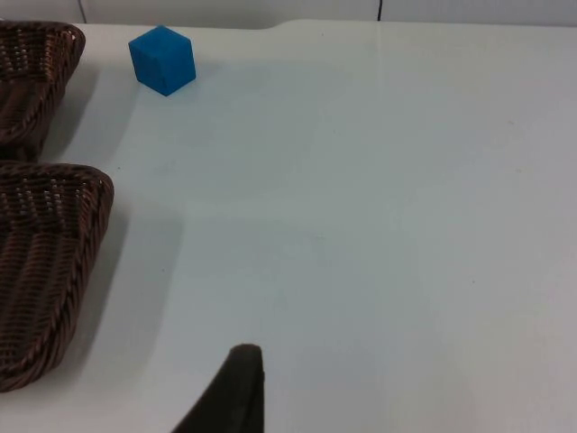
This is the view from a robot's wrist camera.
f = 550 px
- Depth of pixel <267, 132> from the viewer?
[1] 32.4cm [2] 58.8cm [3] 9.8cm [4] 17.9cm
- 2
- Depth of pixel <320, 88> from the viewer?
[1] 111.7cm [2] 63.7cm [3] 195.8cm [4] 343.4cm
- 2
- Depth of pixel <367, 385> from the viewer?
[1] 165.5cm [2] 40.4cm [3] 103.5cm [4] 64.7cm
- 2
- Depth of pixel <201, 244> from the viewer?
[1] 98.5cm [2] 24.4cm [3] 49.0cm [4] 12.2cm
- 3
